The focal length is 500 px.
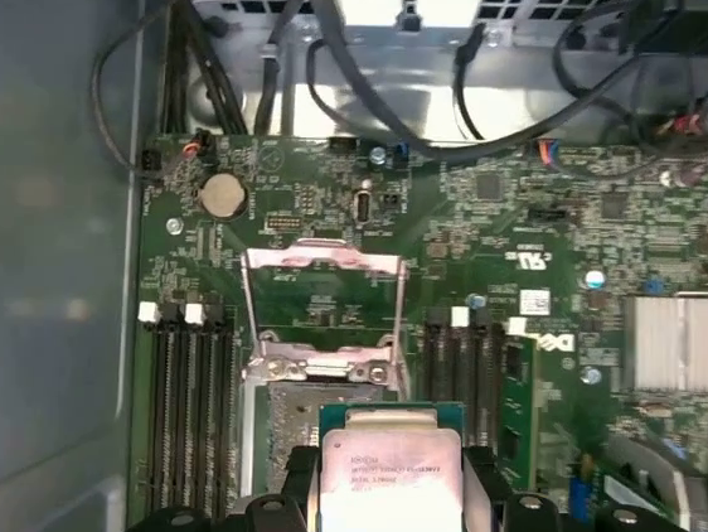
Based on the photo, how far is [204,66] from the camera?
247 mm

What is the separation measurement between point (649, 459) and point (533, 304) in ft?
0.255

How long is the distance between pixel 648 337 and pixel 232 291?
0.616ft

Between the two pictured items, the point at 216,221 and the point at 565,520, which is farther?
the point at 216,221

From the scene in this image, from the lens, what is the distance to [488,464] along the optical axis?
134 mm

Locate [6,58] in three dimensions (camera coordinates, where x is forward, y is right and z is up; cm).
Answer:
(15.0, -10.3, 6.2)

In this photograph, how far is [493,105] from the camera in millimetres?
247

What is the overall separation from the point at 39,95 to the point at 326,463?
15.1cm

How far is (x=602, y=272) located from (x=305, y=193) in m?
0.142

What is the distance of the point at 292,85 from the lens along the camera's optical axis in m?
0.253

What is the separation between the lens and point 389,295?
0.230 m

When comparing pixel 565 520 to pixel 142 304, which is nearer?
pixel 565 520

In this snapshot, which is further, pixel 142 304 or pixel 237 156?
pixel 237 156

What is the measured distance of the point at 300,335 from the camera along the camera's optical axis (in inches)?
9.08

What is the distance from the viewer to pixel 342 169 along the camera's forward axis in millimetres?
235

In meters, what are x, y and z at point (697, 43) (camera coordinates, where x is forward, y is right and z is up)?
(0.177, 0.124, 0.080)

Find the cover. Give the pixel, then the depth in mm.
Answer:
[294,257], 188 mm

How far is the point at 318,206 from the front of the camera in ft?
0.768
